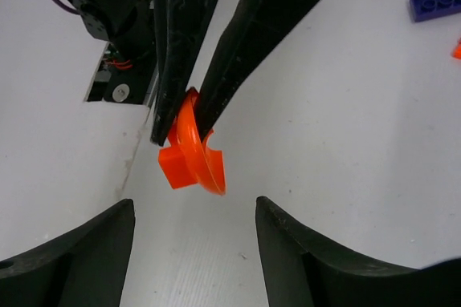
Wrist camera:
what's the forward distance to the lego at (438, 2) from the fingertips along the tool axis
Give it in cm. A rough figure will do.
28 cm
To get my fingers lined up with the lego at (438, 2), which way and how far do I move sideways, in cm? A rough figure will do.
right by 26 cm
